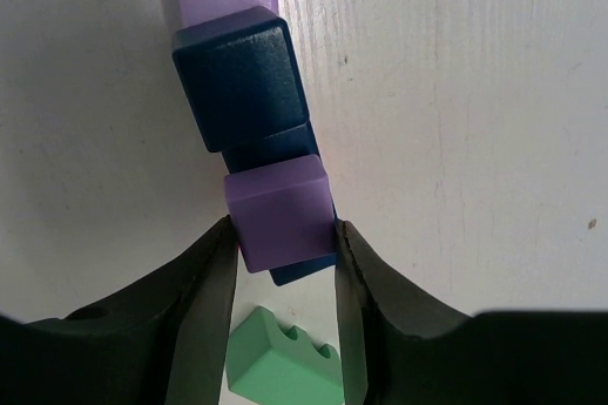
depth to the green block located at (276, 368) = 20.9 cm
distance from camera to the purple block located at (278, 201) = 13.7 cm
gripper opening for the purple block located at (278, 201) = 3.0 cm
